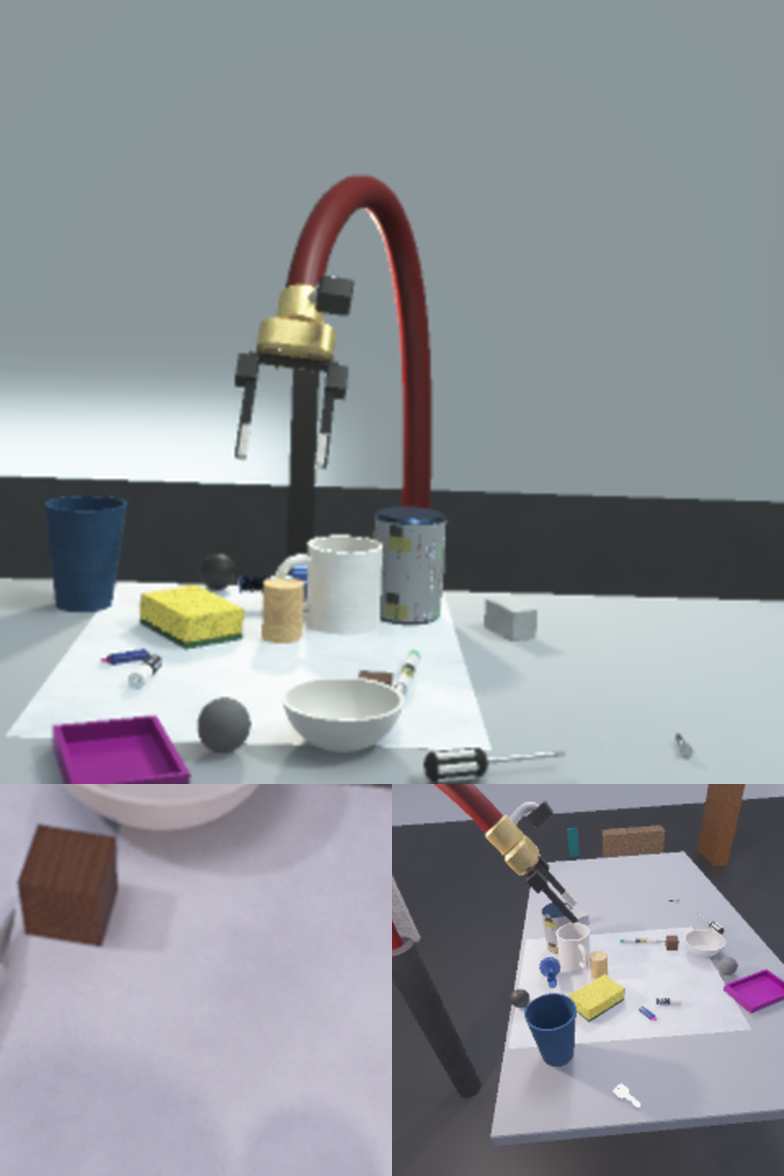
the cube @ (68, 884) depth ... 387 millimetres
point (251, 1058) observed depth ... 381 millimetres
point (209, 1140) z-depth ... 361 millimetres
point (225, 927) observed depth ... 414 millimetres
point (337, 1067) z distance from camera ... 380 millimetres
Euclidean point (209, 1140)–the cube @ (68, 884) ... 99 millimetres
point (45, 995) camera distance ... 393 millimetres
